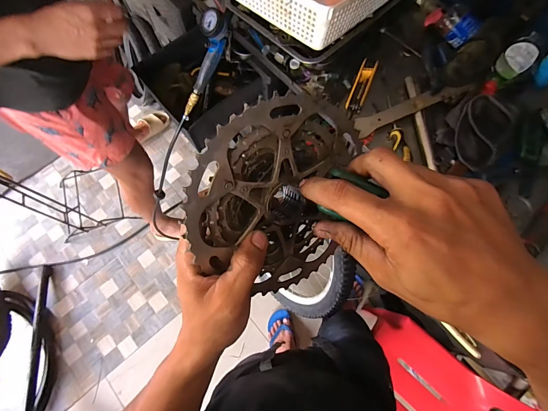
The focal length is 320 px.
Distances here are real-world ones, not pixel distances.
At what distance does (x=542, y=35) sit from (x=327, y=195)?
0.760 m

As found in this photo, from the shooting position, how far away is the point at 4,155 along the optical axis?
1.610 m

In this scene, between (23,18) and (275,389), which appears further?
(23,18)

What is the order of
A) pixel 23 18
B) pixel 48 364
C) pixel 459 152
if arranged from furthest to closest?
1. pixel 48 364
2. pixel 459 152
3. pixel 23 18

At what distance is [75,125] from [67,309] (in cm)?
102.0

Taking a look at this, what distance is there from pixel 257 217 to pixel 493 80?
684mm

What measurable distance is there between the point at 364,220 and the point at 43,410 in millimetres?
1649

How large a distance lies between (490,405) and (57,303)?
1636mm

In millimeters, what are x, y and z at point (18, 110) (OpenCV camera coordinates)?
(-553, -207, 675)

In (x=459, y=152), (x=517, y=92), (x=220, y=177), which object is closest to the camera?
(x=220, y=177)

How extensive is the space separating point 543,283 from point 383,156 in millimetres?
119

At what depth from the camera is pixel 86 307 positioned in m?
1.403

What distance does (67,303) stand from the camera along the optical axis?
1.415 metres

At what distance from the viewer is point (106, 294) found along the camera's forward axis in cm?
142.6

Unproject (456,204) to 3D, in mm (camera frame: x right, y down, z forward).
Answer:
(109, -1, 190)

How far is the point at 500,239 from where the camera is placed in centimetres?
18.9

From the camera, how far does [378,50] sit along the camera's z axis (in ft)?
2.439

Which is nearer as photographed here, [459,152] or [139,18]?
[459,152]

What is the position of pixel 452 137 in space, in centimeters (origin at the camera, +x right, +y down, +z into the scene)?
(35.0, -13.4, 62.3)

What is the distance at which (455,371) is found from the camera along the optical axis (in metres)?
0.891

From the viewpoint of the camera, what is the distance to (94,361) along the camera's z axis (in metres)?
1.335

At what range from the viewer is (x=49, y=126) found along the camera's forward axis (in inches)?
28.84

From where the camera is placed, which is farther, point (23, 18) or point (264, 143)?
point (23, 18)
